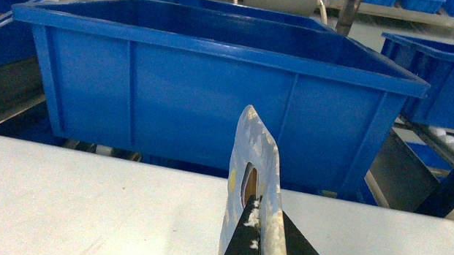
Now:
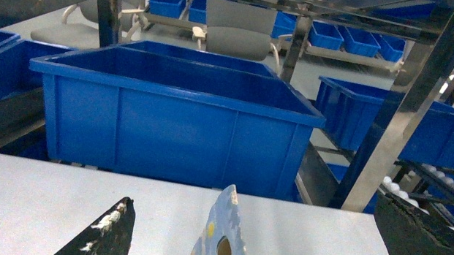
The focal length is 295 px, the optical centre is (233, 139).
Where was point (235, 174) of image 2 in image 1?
[288, 162]
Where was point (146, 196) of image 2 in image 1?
[169, 193]
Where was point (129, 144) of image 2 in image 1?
[148, 119]
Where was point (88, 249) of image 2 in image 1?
on the gripper
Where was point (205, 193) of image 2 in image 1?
hidden
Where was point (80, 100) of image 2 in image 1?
[82, 60]
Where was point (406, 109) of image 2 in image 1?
out of view
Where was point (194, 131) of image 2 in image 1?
[234, 102]
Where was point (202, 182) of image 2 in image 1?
hidden
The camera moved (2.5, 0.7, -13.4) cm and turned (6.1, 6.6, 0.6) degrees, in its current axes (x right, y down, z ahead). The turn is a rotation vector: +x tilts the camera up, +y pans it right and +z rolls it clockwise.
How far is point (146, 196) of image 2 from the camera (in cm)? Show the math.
Same point in image 1: (169, 193)
Lens distortion: small
Corrected for the turn = (169, 193) rotated by (-6.1, -6.6, -0.6) degrees = (131, 230)
Shift in y = 230 − 196 = 34 px
Pixels from centre = 230 − 139 = 91 px
Depth = (focal length × move down − pixels from centre × move ahead) / shift = (295 × 0.7 − 91 × (-13.4)) / 34 = (206.5 − (-1219.4)) / 34 = 1425.9 / 34 = 41.9 cm
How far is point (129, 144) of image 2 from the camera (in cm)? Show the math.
Same point in image 1: (148, 119)
Lens distortion: small
Corrected for the turn = (148, 119) rotated by (-6.1, -6.6, -0.6) degrees = (110, 151)
Shift in x = 110 − 129 = -19 px
Pixels from centre = 110 − 233 = -123 px
Depth = (focal length × move right − pixels from centre × move ahead) / shift = (295 × 2.5 − (-123) × (-13.4)) / (-19) = (737.5 − 1648.2) / (-19) = -910.7 / (-19) = 47.9 cm
